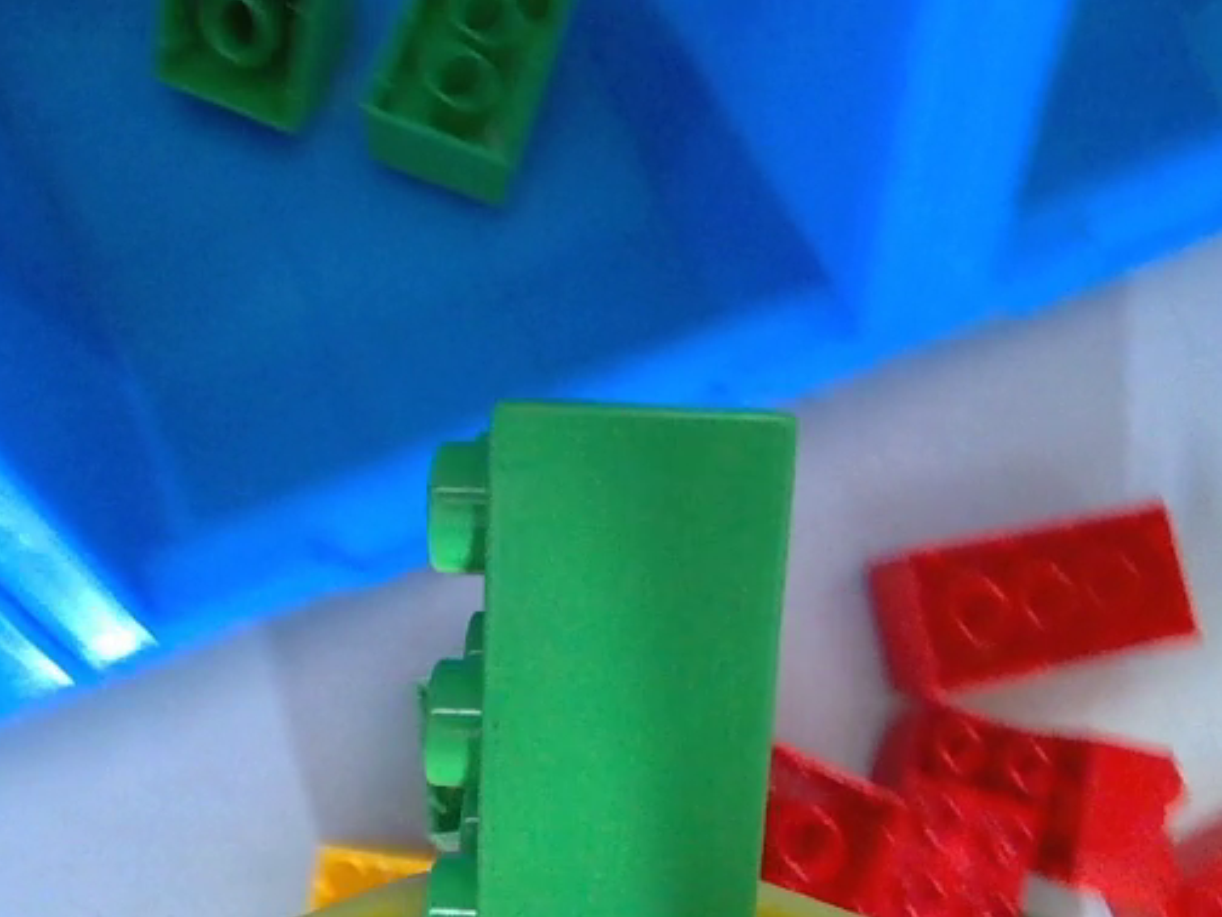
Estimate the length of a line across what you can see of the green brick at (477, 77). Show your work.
True size ≈ 3.3 cm
Edges: (392, 47), (543, 101)
Size in pixels = √((543 − 392)² + (101 − 47)²) = 160 px
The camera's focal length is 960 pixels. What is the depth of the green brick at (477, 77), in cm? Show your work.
Distance from the camera = focal length × true size / size in pixels = 960 × 3.3 / 160 = 19.8 cm
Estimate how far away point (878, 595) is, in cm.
21.6
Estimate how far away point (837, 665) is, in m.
0.22
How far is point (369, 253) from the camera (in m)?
0.21
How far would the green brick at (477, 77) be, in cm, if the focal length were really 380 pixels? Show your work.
Distance from the camera = focal length × true size / size in pixels = 380 × 3.3 / 160 = 7.8 cm
